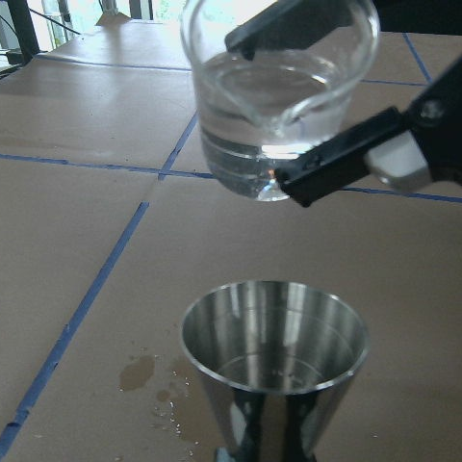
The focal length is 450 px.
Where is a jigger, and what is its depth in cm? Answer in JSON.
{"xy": [277, 348], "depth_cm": 18.4}
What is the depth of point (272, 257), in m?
0.441
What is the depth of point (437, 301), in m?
0.395
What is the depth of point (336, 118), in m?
0.127
